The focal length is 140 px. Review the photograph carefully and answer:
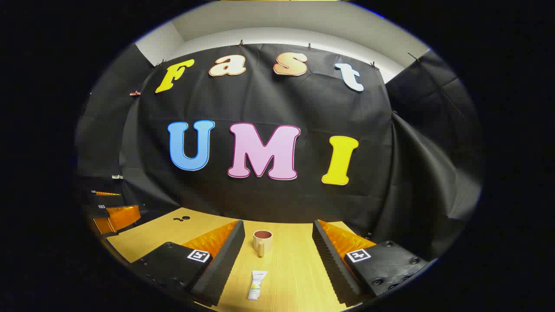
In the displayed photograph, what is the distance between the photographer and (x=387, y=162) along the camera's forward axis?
0.71m

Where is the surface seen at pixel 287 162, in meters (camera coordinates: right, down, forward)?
(0.046, 0.017, 0.710)

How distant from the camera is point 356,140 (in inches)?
28.02

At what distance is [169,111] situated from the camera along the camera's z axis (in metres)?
0.61

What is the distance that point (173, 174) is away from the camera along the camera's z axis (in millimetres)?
687

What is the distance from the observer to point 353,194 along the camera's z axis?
28.94 inches

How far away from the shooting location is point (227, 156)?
2.267ft

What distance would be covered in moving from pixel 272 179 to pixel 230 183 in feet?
0.76

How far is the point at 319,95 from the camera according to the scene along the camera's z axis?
27.38 inches

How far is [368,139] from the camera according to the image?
71.2cm

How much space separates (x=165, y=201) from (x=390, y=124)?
167.8cm

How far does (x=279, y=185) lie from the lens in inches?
28.54

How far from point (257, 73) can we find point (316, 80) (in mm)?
355

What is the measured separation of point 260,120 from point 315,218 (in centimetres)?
71.5

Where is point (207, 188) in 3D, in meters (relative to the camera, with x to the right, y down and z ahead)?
(-0.417, 0.189, 0.725)

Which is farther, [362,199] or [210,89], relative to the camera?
[362,199]

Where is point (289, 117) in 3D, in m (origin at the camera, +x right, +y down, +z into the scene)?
(0.059, -0.253, 0.703)

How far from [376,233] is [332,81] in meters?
1.15

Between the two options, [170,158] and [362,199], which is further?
[362,199]

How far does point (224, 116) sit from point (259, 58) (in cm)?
51.2
